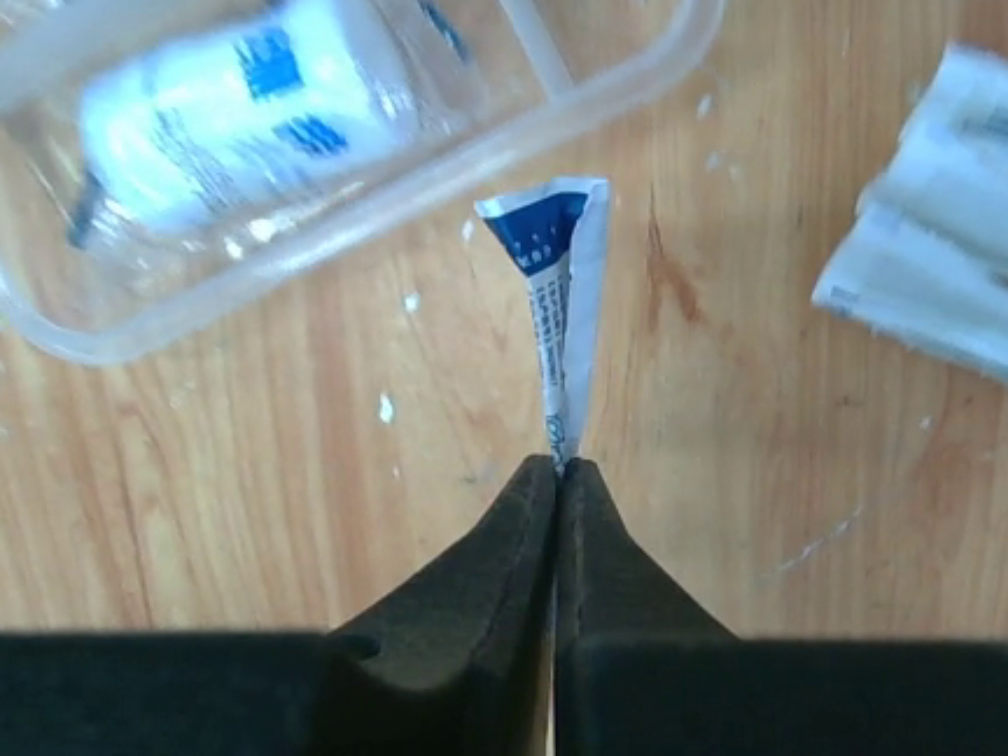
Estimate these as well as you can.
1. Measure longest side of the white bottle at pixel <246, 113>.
0.06 meters.
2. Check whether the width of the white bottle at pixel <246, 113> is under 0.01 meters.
No.
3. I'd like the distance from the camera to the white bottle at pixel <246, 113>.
0.15 meters.
